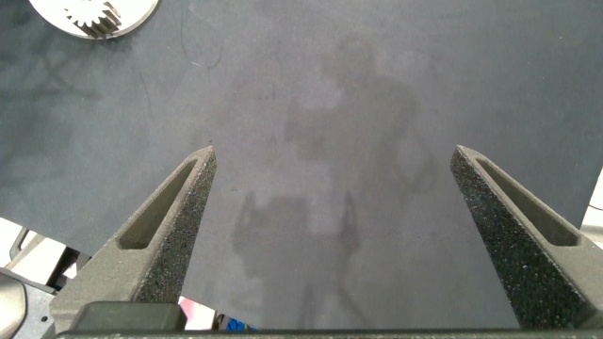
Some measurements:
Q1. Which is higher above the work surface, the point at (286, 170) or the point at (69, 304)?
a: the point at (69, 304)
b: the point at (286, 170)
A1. a

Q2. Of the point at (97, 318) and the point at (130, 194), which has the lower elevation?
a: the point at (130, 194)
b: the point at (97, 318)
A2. a

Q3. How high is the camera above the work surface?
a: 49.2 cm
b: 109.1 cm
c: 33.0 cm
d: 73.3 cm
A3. c

